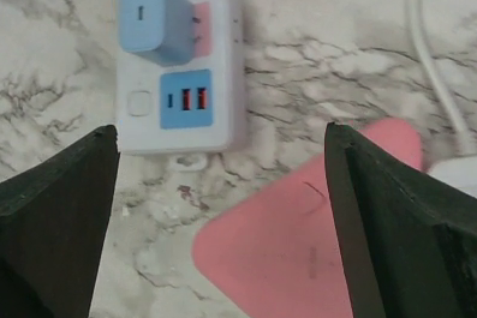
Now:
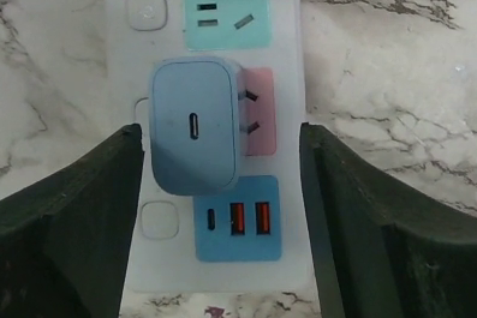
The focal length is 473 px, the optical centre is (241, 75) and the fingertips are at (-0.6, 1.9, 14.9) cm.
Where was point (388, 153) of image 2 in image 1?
[302, 68]
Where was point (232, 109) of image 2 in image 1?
[160, 3]
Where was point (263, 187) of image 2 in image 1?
[203, 78]
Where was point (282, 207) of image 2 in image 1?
[214, 89]
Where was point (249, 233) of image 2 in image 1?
[193, 108]
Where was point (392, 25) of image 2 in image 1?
out of view
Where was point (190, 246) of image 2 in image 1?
[157, 118]
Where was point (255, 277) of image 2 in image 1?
[196, 137]
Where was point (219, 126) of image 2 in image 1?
[153, 12]
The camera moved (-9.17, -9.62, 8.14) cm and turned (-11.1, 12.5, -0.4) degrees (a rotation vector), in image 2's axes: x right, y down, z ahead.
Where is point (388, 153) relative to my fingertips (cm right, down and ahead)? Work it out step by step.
In image 1: (302, 68)
Lens distortion: small
Without the rotation = (302, 68) rotated by (11.1, -12.5, 0.4) degrees = (199, -25)
Parallax in x = 199 - 388 = -189 px
Pixels from centre = 199 - 241 = -42 px
Depth = (focal length * move right - pixels from centre * move ahead) / parallax = (473 * (-9.17) - (-42) * 8.14) / (-189) = (-4337.41 - (-341.88)) / (-189) = -3995.53 / (-189) = 21.1 cm
Right of the camera = (x - centre x) * depth / focal length = (388 - 241) * 21.1 / 473 = 6.6 cm
Down from the camera = (y - centre y) * depth / focal length = (153 - 75) * 21.1 / 473 = 3.5 cm
From the fingertips = (right, down, depth) - fingertips = (6.6, 3.5, 21.1) - (-0.6, 1.9, 14.9) = (7.2, 1.6, 6.2) cm
Is that point where the fingertips would close? no
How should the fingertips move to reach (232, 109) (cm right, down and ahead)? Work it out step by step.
In image 1: (160, 3)
Lens distortion: small
Without the rotation = (160, 3) rotated by (11.1, -12.5, 0.4) degrees = (41, -105)
Parallax in y = -105 - 109 = -214 px
Pixels from centre = -105 - 75 = -180 px
Depth = (focal length * move down - pixels from centre * move ahead) / parallax = (473 * (-9.62) - (-180) * 8.14) / (-214) = (-4550.26 - (-1465.2)) / (-214) = -3085.06 / (-214) = 14.4 cm
Right of the camera = (x - centre x) * depth / focal length = (232 - 241) * 14.4 / 473 = -0.3 cm
Down from the camera = (y - centre y) * depth / focal length = (109 - 75) * 14.4 / 473 = 1.0 cm
From the fingertips = (right, down, depth) - fingertips = (-0.3, 1.0, 14.4) - (-0.6, 1.9, 14.9) = (0.3, -0.9, -0.5) cm
Is that point where the fingertips would close? yes
